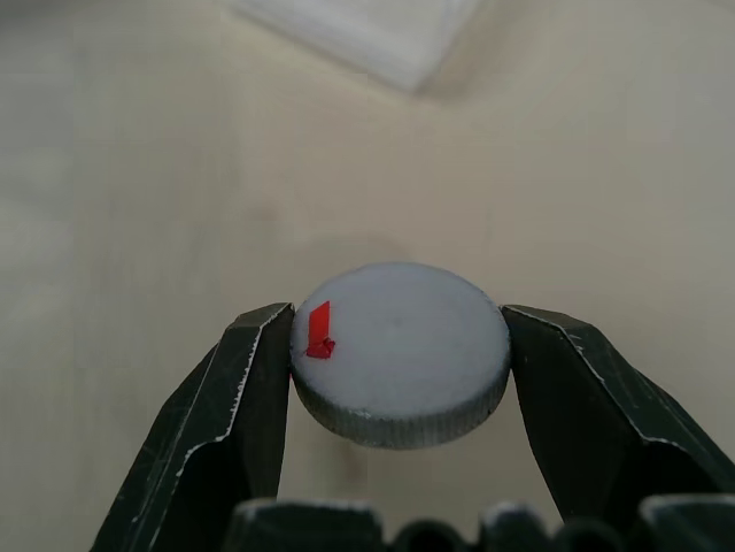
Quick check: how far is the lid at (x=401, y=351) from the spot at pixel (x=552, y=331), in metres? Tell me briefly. I get 0.027 meters.
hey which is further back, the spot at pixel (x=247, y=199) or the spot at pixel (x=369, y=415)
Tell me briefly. The spot at pixel (x=247, y=199) is farther.
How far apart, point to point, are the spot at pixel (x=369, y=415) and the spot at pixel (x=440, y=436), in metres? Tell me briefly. Estimated: 0.013 meters.
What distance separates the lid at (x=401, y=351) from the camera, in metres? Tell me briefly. That's 0.084 meters.
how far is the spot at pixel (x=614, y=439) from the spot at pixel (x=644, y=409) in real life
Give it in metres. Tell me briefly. My estimate is 0.006 meters.
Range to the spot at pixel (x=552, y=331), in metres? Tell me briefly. It's roughly 0.077 meters from the lens.
